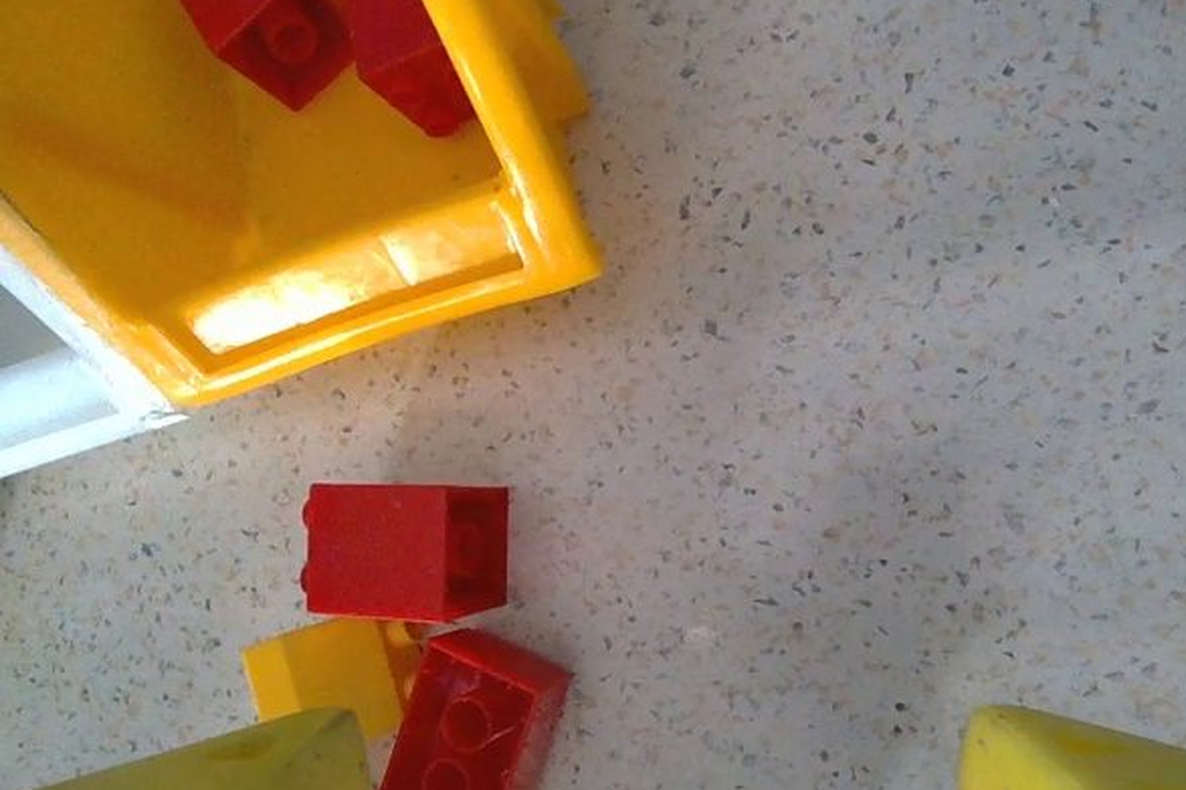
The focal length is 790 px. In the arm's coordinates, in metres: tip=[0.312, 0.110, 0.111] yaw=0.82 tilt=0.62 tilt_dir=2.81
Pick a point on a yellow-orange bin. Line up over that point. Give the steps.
Yellow-orange bin: pixel (548, 205)
Where the gripper would land: (777, 639)
Offset right in the image ≈ -0.037 m
Offset up in the image ≈ 0.093 m
Image right, in the arm's axes = (cos(yaw), sin(yaw)) = (cos(0.82), sin(0.82)) = (0.682, 0.731)
Image up, in the arm's axes = (-sin(yaw), cos(yaw)) = (-0.731, 0.682)
Move = offset right × image right + offset up × image up = -0.037 × (0.682, 0.731) + 0.093 × (-0.731, 0.682) = (-0.093, 0.036) m
Target = tip + move = (0.312, 0.110) + (-0.093, 0.036) = (0.219, 0.146) m
Distance to move = √((-0.093)² + 0.036²) = 0.100 m
Lined up to begin with (within 0.02 m)? 0.100 ≥ 0.02, so no
